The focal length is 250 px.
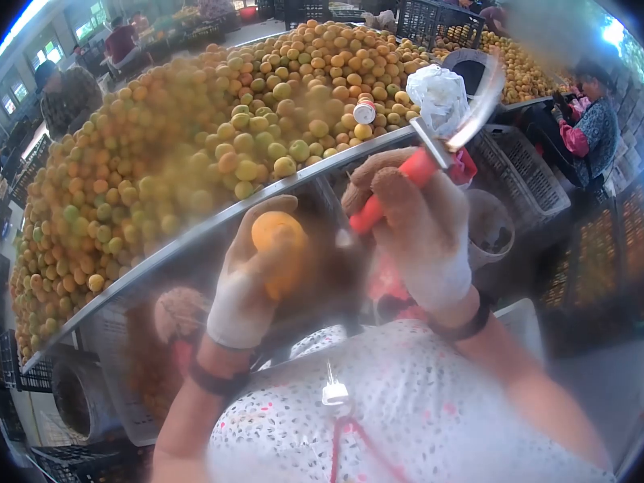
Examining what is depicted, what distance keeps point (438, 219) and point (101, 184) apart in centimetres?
77.9

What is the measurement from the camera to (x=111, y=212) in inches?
19.44

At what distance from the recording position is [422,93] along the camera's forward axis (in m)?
0.538

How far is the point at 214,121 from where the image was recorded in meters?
0.622

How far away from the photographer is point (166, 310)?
1.363 ft

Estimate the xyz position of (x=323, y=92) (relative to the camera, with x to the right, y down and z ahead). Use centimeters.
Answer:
(0.3, -43.0, 62.0)

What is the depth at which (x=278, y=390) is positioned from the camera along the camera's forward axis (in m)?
0.209

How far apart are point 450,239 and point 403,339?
0.133 meters

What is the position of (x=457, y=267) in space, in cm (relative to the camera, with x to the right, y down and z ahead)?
(9.6, 1.8, 15.6)

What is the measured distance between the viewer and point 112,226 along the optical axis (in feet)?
1.605

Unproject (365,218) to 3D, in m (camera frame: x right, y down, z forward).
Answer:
(0.035, -0.018, 0.200)

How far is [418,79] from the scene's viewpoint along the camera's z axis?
0.534m

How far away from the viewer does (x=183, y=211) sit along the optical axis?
0.514 metres

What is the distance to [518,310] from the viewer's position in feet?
1.776
